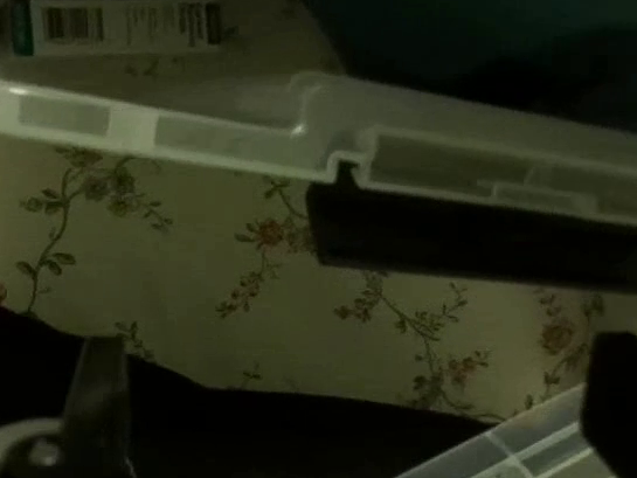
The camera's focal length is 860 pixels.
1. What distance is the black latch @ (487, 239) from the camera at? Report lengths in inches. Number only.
9.4
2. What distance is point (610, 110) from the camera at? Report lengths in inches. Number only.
10.8
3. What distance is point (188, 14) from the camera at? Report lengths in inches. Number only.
17.0
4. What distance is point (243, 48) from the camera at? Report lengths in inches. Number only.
17.6
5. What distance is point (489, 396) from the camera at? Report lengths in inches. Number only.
20.4
